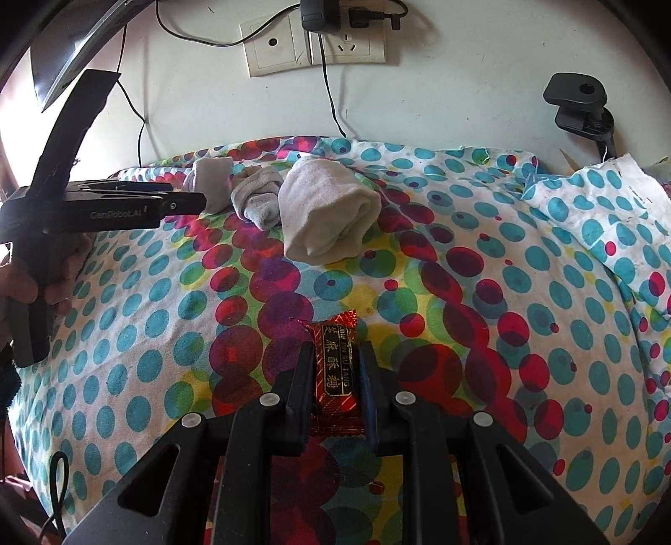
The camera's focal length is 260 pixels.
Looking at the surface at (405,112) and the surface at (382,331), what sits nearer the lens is the surface at (382,331).
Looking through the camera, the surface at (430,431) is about 6.0 cm away.
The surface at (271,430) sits 6.7 cm from the camera.
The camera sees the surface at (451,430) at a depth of 6.5 cm.
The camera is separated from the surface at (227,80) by 24.5 cm.
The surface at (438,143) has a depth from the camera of 26.7 cm.
